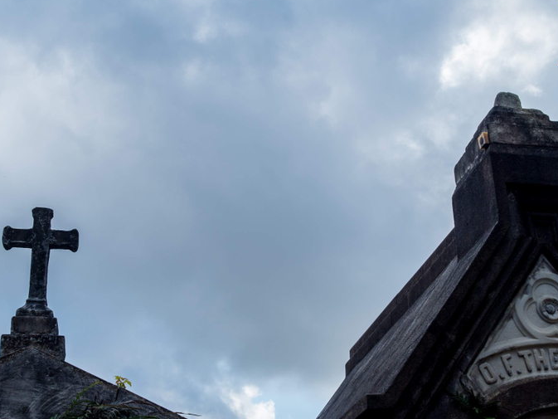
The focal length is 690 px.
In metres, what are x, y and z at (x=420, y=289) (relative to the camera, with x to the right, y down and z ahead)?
(1.43, 0.80, 6.97)

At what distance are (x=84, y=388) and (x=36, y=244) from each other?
6.48 feet

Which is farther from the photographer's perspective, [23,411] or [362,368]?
[362,368]

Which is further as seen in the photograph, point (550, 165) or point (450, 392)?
point (550, 165)

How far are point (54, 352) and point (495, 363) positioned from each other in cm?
318

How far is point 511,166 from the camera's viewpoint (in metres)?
5.46

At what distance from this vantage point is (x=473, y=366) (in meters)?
4.71

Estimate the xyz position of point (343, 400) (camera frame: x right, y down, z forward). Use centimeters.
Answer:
(62, 183, 659)

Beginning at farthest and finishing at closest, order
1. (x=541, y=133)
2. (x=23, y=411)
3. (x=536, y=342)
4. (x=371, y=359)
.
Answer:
(x=371, y=359), (x=541, y=133), (x=536, y=342), (x=23, y=411)

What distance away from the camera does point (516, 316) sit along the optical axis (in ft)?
16.2

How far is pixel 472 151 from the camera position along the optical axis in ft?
19.4

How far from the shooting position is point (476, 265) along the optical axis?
4.99 m

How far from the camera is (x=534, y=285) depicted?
16.7 feet

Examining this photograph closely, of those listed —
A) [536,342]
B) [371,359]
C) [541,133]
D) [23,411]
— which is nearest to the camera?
[23,411]

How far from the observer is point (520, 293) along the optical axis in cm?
504

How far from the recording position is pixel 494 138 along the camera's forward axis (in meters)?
5.59

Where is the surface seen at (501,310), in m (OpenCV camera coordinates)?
(1.57, 0.72, 4.91)

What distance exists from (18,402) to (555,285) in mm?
3796

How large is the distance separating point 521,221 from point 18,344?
3.89 meters

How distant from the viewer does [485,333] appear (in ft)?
15.8

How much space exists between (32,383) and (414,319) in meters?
3.27

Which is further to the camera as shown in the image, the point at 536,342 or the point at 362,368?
the point at 362,368

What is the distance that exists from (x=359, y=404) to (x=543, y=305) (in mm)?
1581
